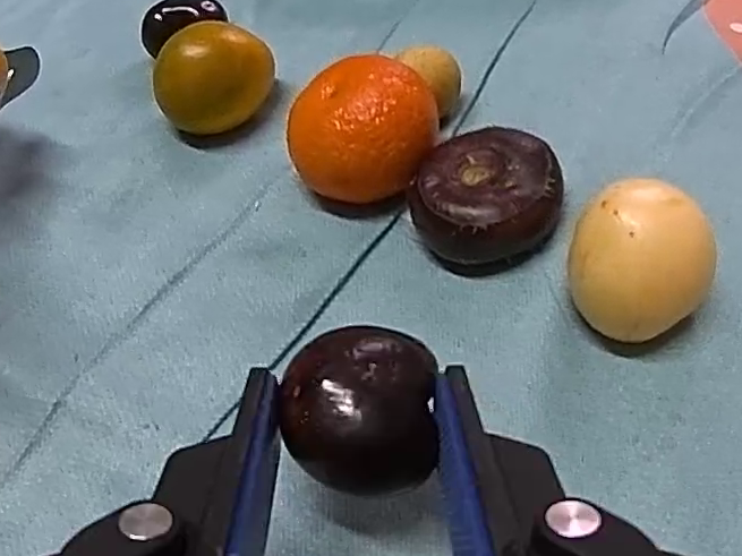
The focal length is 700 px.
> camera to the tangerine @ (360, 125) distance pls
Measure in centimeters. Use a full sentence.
The distance from the camera to the tangerine @ (360, 125) is 18.7 cm.
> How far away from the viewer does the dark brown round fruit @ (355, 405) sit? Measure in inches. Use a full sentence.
The dark brown round fruit @ (355, 405) sits 4.3 in from the camera.
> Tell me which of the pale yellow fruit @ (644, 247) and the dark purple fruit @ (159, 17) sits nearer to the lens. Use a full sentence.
Between the pale yellow fruit @ (644, 247) and the dark purple fruit @ (159, 17), the one more in the foreground is the pale yellow fruit.
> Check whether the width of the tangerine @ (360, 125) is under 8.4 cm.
yes
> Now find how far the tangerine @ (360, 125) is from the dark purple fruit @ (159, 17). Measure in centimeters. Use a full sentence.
In the real scene, the dark purple fruit @ (159, 17) and the tangerine @ (360, 125) are separated by 12.5 cm, point to point.
